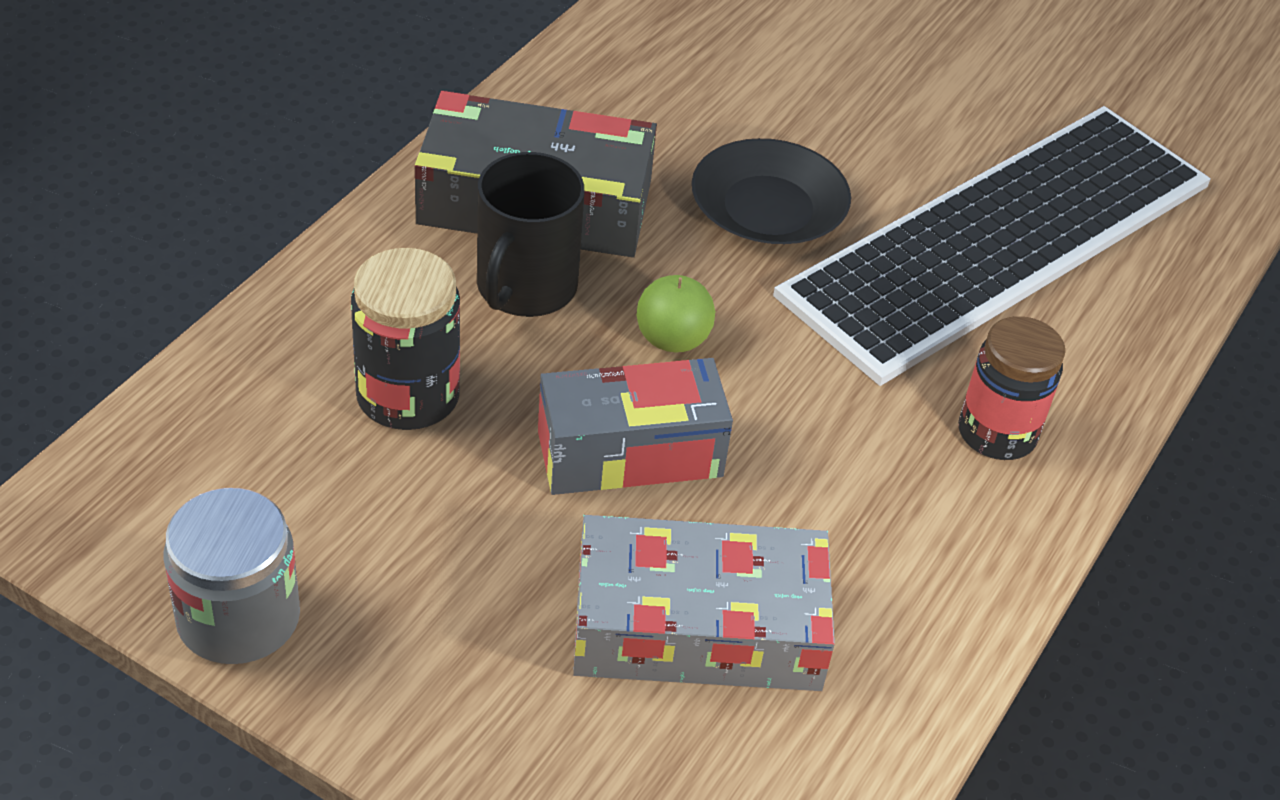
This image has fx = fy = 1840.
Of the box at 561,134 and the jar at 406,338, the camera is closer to the jar.
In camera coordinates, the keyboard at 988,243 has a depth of 1.62 m.
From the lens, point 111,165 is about 2.57 m away.
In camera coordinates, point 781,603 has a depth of 1.28 m.
